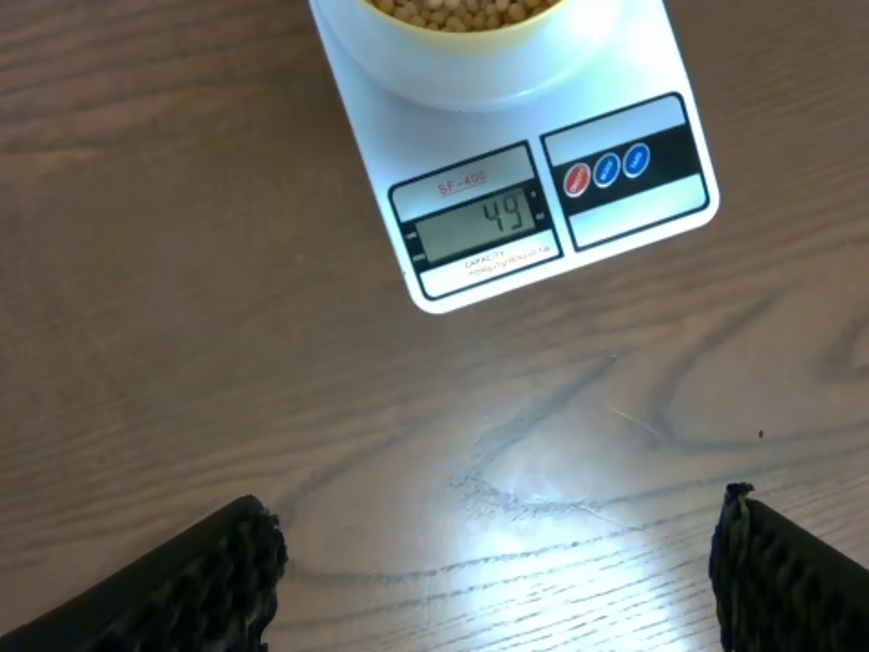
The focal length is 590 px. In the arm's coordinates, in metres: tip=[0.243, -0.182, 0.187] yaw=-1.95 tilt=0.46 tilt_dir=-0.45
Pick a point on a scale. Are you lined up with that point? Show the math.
Scale: pixel (641, 200)
Spot straight below the gripper: (482, 395)
Gap right in the picture ≈ 0.073 m
Gap up in the picture ≈ 0.093 m
Picture right, in the arm's axes = (cos(yaw), sin(yaw)) = (cos(-1.95), sin(-1.95)) = (-0.370, -0.929)
Picture up, in the arm's axes = (-sin(yaw), cos(yaw)) = (0.929, -0.370)
Move = gap right * picture right + gap up * picture up = 0.073 * (-0.370, -0.929) + 0.093 * (0.929, -0.370) = (0.059, -0.102) m
New position = tip + move = (0.243, -0.182) + (0.059, -0.102) = (0.302, -0.284) m
Distance to move = sqrt(0.059^2 + (-0.102)^2) = 0.118 m
Lined up (within 0.02 m)? 0.118 >= 0.02, so no
